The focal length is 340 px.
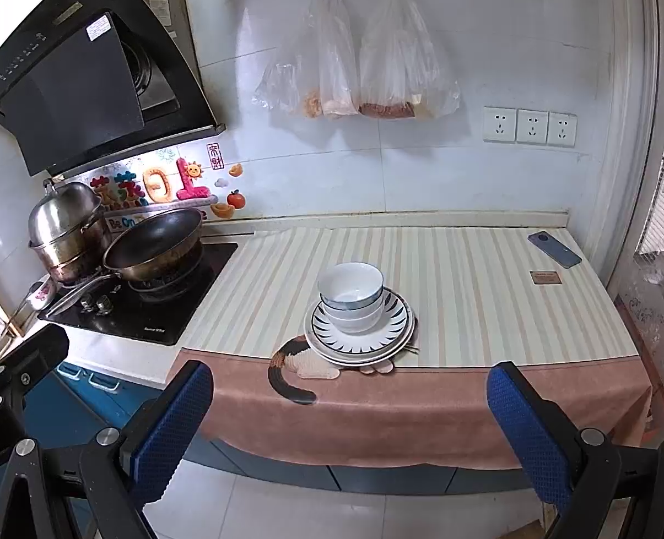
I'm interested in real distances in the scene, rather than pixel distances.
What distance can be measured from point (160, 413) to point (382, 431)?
0.540m

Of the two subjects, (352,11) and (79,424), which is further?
(79,424)

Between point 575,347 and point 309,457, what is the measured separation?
0.581 m

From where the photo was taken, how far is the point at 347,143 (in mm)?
820

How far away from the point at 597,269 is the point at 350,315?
720 mm

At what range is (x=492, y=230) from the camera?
855 mm

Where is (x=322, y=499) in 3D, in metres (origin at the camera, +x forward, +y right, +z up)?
(1.016, -0.044, -0.821)

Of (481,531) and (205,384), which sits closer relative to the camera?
(205,384)

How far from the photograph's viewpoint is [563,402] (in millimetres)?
444

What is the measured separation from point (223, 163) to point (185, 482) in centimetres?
122.5

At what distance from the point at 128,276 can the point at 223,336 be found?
291 mm

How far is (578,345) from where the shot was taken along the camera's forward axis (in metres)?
0.515

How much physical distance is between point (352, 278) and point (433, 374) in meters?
0.227

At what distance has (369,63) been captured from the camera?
2.042 feet

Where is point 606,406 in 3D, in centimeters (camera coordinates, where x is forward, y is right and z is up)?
(43.5, 49.9, -25.6)

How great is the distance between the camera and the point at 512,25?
538mm

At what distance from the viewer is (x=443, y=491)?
2.814 ft

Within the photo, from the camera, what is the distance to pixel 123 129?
634 millimetres

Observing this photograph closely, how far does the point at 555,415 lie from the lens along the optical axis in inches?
2.89

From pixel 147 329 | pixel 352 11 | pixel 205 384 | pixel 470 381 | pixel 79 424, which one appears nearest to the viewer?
pixel 205 384

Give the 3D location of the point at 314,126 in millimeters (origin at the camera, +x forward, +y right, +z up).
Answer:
(802, -45, 357)

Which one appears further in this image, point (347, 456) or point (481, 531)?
point (481, 531)

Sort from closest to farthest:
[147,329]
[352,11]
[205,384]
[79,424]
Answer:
[205,384] < [352,11] < [147,329] < [79,424]
